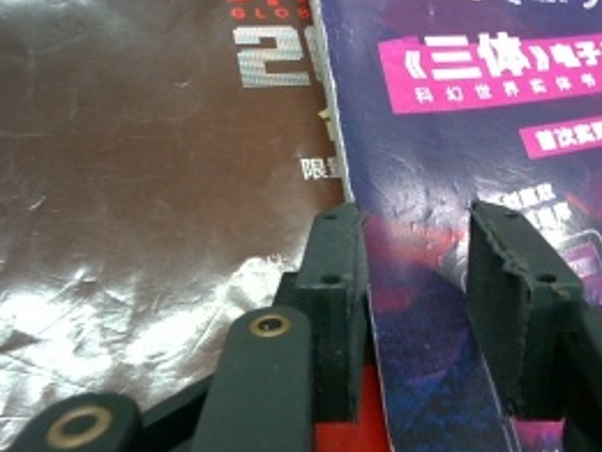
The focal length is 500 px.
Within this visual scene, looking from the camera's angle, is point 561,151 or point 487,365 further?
point 561,151

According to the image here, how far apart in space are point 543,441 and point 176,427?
6.3cm

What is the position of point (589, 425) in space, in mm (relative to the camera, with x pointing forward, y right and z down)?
(63, 39, 27)

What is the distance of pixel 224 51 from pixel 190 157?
0.035 metres

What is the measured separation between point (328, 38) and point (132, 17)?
0.052m

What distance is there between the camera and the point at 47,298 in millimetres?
103

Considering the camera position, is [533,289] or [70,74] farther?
[70,74]

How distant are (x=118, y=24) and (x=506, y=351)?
12.3cm

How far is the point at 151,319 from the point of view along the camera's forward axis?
104mm

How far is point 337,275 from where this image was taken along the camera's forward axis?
0.075 meters

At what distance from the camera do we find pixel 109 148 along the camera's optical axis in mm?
119

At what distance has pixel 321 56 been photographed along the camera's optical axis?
131mm

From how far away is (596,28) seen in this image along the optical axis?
0.504 feet

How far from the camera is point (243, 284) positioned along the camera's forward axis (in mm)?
110

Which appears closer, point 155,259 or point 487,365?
point 487,365

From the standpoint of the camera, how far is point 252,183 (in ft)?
0.397

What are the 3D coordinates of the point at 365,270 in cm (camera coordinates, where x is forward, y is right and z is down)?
(9.1, 1.2, 0.8)
